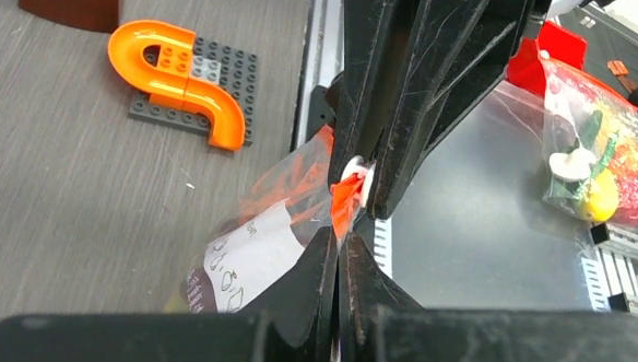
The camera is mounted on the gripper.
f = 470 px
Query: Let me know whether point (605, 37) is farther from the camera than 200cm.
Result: Yes.
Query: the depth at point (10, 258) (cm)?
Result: 38.1
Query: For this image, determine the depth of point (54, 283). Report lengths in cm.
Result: 38.5
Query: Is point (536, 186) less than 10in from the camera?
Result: No.
